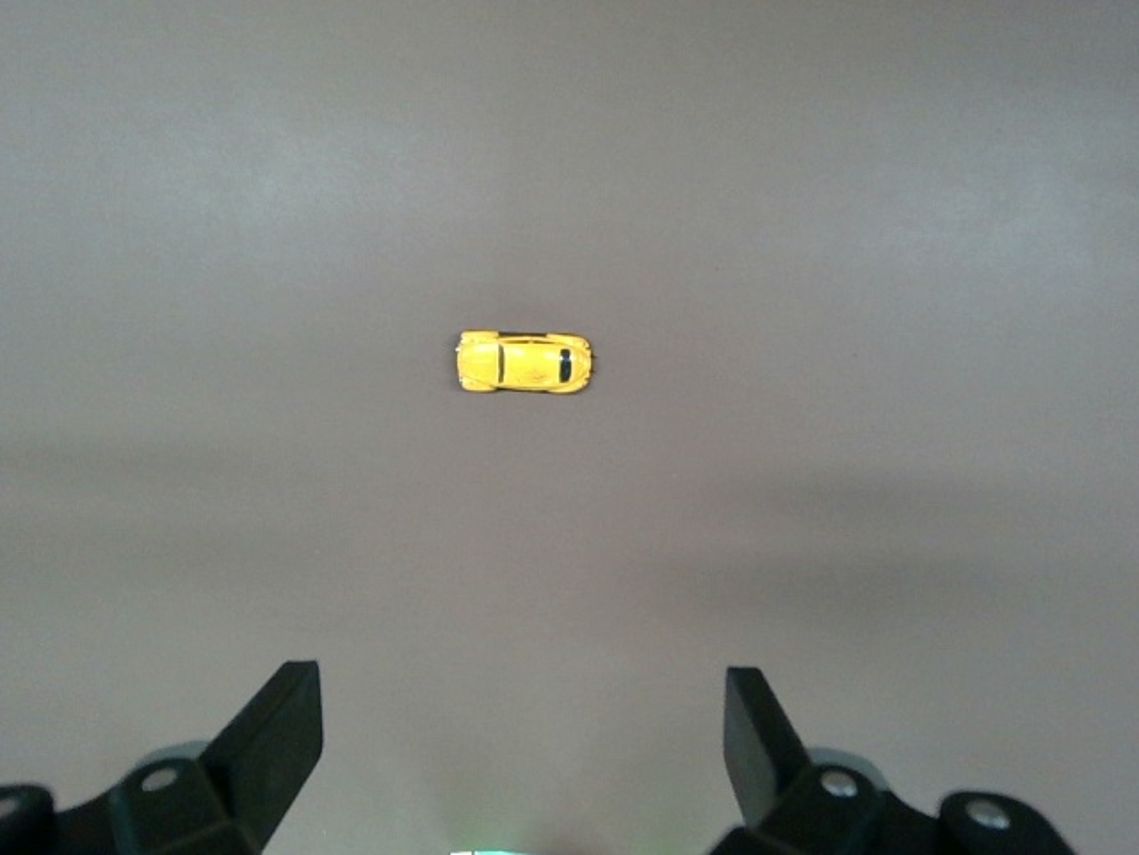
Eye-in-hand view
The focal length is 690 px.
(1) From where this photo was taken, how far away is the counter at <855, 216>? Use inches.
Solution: 21.0in
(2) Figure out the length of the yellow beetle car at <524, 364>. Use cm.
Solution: 10.7cm
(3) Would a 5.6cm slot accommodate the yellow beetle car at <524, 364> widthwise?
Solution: Yes
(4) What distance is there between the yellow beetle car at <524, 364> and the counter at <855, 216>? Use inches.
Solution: 11.1in
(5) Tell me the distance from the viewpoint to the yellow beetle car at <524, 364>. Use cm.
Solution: 52.6cm
